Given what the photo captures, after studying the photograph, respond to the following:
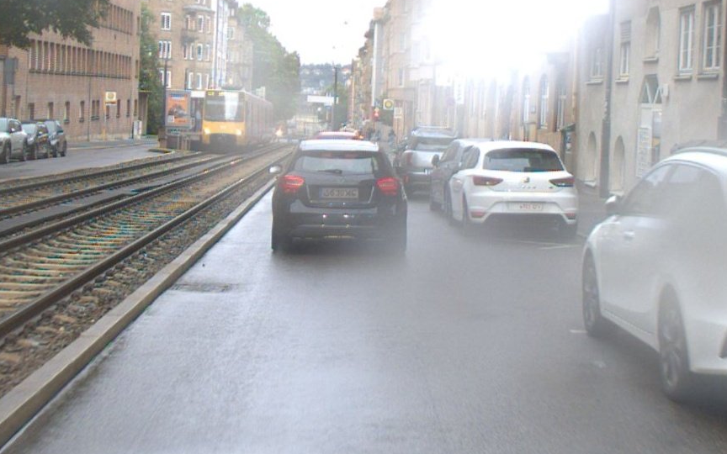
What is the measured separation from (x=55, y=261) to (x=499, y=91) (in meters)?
41.8

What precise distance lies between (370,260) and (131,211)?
30.6ft

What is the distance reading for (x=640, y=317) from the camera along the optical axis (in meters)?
9.35

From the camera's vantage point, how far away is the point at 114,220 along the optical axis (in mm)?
23121

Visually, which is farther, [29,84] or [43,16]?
[29,84]

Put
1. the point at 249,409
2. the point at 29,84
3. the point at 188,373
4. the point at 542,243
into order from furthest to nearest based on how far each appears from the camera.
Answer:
the point at 29,84
the point at 542,243
the point at 188,373
the point at 249,409

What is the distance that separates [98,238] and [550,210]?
672 centimetres

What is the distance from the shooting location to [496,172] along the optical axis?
20631 millimetres

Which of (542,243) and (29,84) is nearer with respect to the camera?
(542,243)

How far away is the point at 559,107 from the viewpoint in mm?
41323

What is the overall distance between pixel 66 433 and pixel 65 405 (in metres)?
0.83

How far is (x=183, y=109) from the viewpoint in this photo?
78.3m

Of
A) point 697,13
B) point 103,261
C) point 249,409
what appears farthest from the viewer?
point 697,13

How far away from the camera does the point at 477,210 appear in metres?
20.7

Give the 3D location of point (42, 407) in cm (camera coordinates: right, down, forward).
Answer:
(-173, 93, 741)

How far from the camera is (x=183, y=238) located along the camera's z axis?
19340 millimetres

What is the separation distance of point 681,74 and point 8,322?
61.1 feet

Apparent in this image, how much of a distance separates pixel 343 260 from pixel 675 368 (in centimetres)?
859

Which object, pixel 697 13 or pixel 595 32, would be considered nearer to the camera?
pixel 697 13

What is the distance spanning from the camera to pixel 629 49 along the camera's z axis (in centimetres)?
3144

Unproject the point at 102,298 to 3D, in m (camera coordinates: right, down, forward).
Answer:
(-2.48, 0.64, 12.99)

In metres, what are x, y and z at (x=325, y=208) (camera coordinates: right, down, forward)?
(-0.47, -0.23, 16.84)

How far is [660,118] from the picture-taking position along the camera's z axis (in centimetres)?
2884
